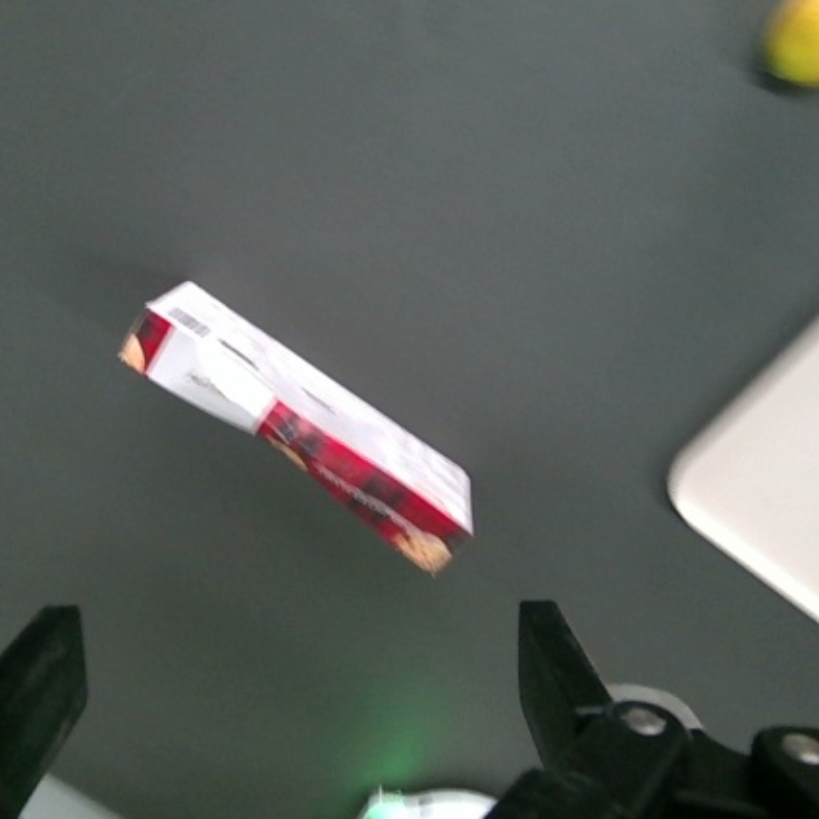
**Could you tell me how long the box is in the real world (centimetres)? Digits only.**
24.2

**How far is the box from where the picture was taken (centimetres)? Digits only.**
44.9

